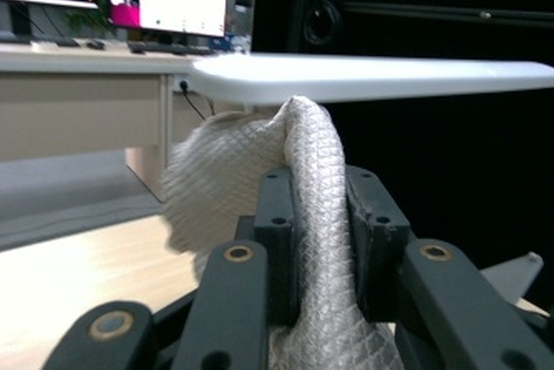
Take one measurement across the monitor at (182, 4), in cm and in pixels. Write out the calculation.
True size ≈ 58.4 cm
Edges: (108, 4), (224, 4)
Size in pixels = 224 − 108 = 116 px
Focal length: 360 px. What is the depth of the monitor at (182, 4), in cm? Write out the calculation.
Distance = focal length × true size / size in pixels = 360 × 58.4 / 116 = 181.2 cm
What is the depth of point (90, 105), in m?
1.501
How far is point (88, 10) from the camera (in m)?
1.810
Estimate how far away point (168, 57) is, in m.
1.635
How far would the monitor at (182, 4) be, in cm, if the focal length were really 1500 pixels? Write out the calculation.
Distance = focal length × true size / size in pixels = 1500 × 58.4 / 116 = 755.2 cm
